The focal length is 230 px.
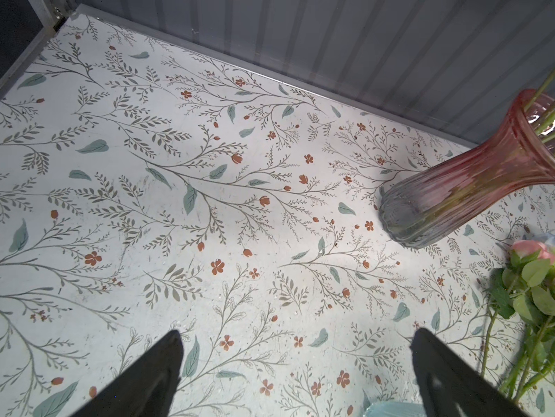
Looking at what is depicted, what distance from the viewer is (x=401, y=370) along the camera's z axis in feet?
0.957

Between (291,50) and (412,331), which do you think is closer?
(412,331)

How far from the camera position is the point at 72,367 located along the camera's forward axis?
233mm

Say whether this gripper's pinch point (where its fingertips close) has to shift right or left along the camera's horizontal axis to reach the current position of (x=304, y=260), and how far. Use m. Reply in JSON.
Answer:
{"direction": "right", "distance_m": 0.031}

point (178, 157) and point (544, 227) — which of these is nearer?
point (178, 157)

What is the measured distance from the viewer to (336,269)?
32.5 cm

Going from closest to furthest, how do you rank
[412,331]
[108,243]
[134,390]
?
[134,390] → [108,243] → [412,331]

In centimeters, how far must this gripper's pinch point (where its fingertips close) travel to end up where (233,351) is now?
20.2

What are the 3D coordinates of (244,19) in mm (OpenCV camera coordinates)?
(-54, -302, 405)

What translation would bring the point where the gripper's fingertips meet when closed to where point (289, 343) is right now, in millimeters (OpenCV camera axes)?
(8, 99, 183)

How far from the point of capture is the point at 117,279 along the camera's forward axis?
26.7cm

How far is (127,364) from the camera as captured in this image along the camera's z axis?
0.241 meters

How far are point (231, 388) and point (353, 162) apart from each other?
0.351 m

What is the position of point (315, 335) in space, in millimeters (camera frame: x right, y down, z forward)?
(49, 147, 287)

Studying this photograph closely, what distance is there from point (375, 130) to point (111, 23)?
0.483 m

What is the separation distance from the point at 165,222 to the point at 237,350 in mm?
164

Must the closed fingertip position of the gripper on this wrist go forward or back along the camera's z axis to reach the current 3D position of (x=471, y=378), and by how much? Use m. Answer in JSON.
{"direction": "back", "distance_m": 0.031}

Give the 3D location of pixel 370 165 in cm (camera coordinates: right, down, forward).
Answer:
(17.3, -7.4, 41.5)

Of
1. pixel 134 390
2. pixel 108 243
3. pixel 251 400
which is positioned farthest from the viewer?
pixel 108 243

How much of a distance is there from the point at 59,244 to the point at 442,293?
50.6 cm

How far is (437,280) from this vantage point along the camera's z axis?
355mm

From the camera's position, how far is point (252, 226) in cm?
32.1

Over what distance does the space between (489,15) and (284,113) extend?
1.149ft

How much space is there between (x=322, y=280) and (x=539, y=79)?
1.805 ft

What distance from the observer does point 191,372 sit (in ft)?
0.816

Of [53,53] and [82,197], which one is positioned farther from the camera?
[53,53]

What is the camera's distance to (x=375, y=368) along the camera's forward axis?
286 mm
